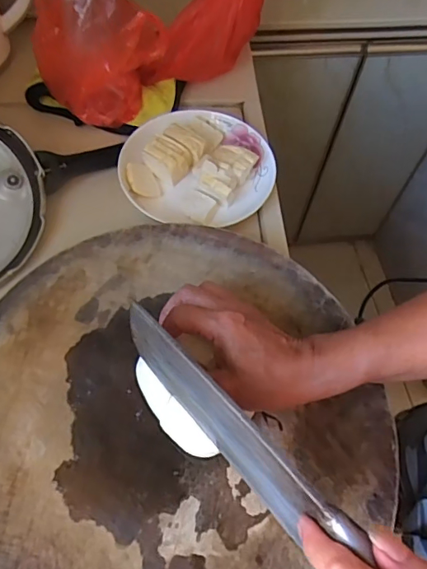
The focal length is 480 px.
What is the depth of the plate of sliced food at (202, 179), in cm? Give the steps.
Edges: (117, 168), (276, 168)
Actual span ≈ 20.8 cm
Apparent span = 276 − 117 = 159 px
Distance from the camera = focal length × actual span ÷ apparent span = 480 × 20.8 ÷ 159 = 62.8 cm
